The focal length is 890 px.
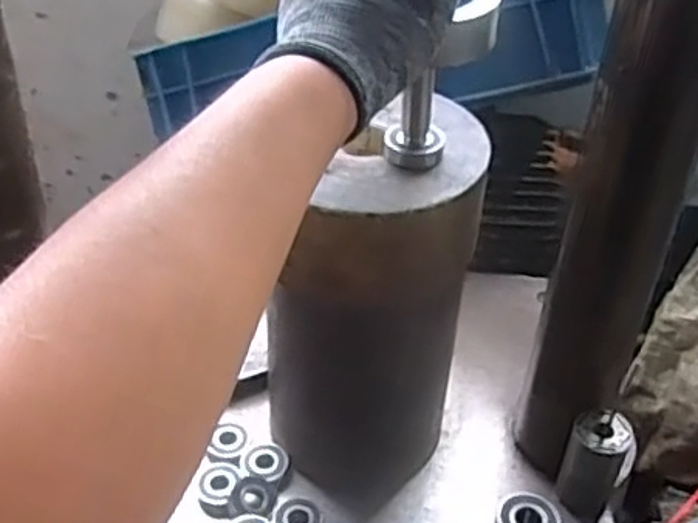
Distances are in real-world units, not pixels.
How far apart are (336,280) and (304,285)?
0.025m

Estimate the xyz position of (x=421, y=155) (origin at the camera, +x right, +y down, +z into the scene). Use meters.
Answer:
(0.042, -0.061, 0.515)

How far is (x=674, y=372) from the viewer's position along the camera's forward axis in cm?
80.0

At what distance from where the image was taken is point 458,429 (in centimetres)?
68.7

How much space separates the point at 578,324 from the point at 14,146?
1.223 ft

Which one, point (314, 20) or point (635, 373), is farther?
point (635, 373)

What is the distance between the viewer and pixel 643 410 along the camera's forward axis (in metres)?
0.798

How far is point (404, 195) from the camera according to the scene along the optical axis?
19.44 inches

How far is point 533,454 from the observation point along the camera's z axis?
658mm

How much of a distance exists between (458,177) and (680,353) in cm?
39.9

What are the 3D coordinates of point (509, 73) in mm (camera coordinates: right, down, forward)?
(142, -166, 792)

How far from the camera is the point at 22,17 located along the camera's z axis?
1.142 m

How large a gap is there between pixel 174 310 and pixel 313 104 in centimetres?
12.3

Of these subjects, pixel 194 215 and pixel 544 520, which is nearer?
pixel 194 215

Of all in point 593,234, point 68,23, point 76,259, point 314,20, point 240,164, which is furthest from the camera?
point 68,23

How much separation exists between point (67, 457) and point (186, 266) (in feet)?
0.252

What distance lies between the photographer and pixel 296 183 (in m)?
0.362

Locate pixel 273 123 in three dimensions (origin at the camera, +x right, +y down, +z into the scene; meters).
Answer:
(-0.030, -0.055, 0.352)

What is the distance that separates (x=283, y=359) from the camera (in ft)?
2.020

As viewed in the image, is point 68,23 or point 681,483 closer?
point 681,483

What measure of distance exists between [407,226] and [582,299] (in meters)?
0.154

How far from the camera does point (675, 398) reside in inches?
30.97

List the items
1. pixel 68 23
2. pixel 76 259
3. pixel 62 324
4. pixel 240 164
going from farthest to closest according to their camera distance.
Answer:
pixel 68 23 > pixel 240 164 > pixel 76 259 > pixel 62 324
